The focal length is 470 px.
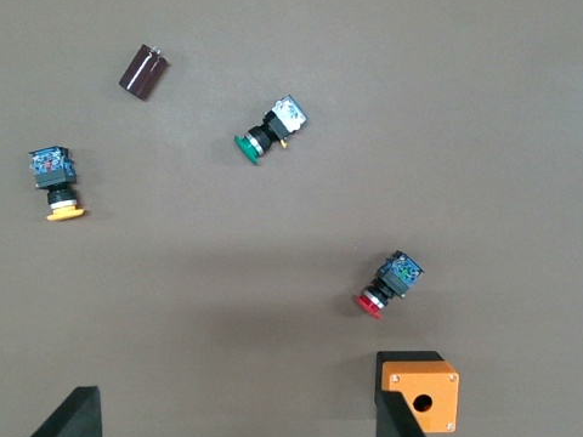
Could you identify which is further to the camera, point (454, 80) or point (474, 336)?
point (474, 336)

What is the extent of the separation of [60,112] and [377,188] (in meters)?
0.371

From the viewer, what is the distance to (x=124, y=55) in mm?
516

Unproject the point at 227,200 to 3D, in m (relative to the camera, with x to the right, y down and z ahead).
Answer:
(-0.074, -0.020, 0.543)

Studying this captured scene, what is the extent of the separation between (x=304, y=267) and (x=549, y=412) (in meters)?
0.366

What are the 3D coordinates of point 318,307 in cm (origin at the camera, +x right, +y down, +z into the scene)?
(3.2, 10.7, 56.4)

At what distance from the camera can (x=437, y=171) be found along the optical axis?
552mm

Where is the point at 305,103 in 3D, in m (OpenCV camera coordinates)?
(0.015, -0.129, 0.534)

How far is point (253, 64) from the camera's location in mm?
525

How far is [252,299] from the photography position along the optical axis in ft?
1.833

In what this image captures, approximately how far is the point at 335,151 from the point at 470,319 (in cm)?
26.4

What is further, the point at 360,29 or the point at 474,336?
the point at 474,336

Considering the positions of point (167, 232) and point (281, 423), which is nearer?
point (167, 232)

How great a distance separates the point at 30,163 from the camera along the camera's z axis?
52.5cm

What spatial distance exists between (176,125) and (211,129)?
0.131 feet

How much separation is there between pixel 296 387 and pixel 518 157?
1.248 ft

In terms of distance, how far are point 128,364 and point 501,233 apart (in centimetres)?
47.5

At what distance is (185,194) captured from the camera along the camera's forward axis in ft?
1.769

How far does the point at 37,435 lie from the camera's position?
117mm

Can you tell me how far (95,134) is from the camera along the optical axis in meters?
0.525

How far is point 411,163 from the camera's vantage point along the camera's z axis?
0.549m
